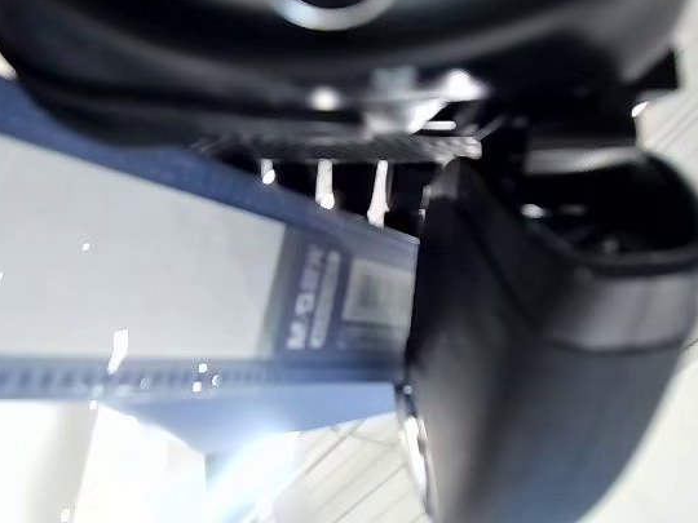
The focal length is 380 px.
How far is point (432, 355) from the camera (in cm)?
7.1
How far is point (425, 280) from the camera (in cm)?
7.1
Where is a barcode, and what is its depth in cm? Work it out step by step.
Position in the image: (380, 289)
Edges: (375, 324), (384, 265)
Apparent size = sqrt((384 - 375)^2 + (324 - 265)^2) = 60 px
Physical size ≈ 1.4 cm
Distance from the camera = focal length * physical size / apparent size = 380 * 1.4 / 60 = 8.9 cm
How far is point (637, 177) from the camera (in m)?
0.049
